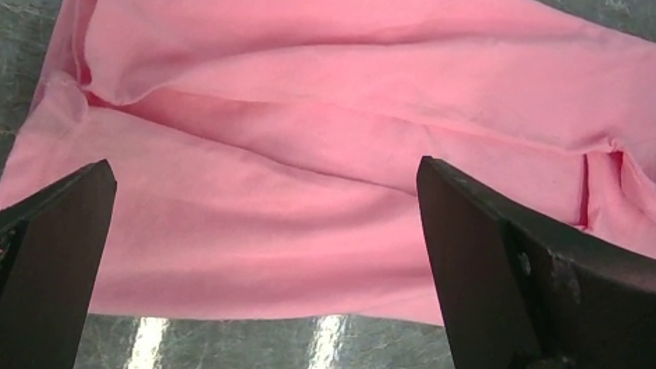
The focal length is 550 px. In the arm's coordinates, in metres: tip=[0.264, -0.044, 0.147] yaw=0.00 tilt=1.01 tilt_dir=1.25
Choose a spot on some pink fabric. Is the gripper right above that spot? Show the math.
Pink fabric: at (263, 67)
Going straight down, the gripper lands at: (154, 158)
Gap right in the picture ≈ 0.055 m
Gap up in the picture ≈ 0.045 m
Picture right, in the arm's axes = (cos(yaw), sin(yaw)) = (cos(0.00), sin(0.00)) = (1.000, 0.000)
Picture up, in the arm's axes = (-sin(yaw), cos(yaw)) = (0.000, 1.000)
Move = gap right * picture right + gap up * picture up = 0.055 * (1.000, 0.000) + 0.045 * (0.000, 1.000) = (0.055, 0.045) m
New position = tip + move = (0.264, -0.044) + (0.055, 0.045) = (0.319, 0.001) m
Length of the move = sqrt(0.055^2 + 0.045^2) = 0.071 m
Lined up (within 0.02 m)? 0.071 >= 0.02, so no
